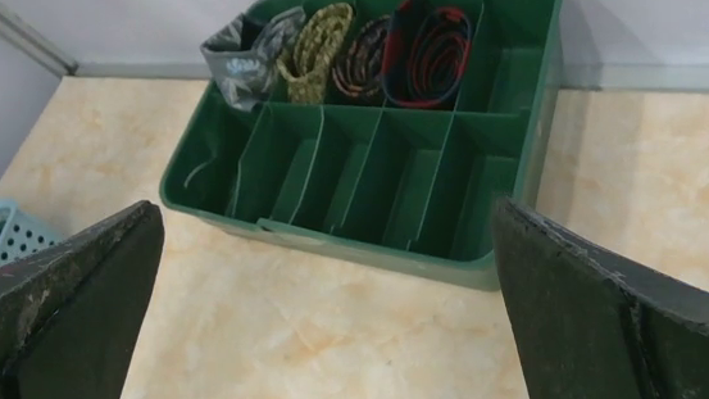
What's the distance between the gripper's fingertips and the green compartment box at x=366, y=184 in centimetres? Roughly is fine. The gap between the jaw tips and the green compartment box is about 27 centimetres.
